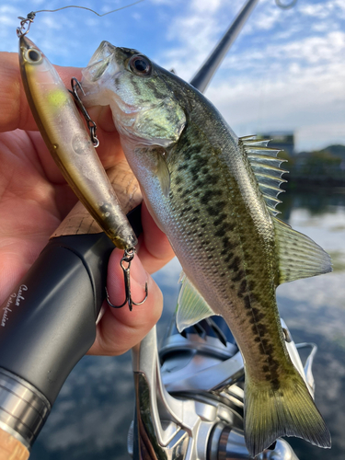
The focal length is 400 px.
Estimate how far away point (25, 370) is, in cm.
11.1
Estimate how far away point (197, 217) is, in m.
0.153
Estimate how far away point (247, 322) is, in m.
0.163
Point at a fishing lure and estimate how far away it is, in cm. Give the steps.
Pixel: (74, 146)
Edges: (22, 19), (143, 301)
Apparent span = √((143 − 22)² + (301 − 19)²) = 307 px
Physical span ≈ 9.6 cm
Depth = focal length × physical span ÷ apparent span = 400 × 9.6 ÷ 307 = 12.5 cm
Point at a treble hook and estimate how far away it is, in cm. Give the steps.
Pixel: (84, 110)
Edges: (72, 78), (97, 146)
Apparent span = √((97 − 72)² + (146 − 78)²) = 72 px
Physical span ≈ 2.4 cm
Depth = focal length × physical span ÷ apparent span = 400 × 2.4 ÷ 72 = 13.3 cm
